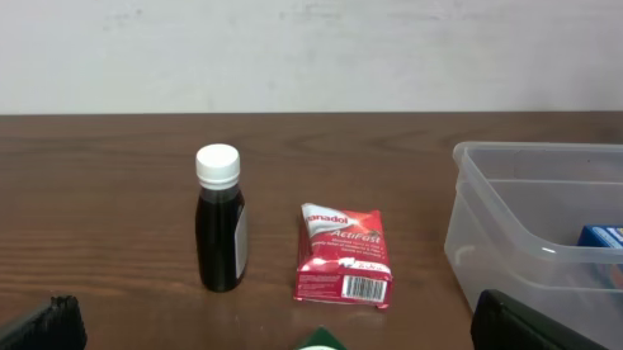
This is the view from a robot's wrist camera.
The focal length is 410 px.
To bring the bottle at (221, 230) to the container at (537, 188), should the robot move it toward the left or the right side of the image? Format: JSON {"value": "right"}
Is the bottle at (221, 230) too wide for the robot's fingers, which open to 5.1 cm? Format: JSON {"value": false}
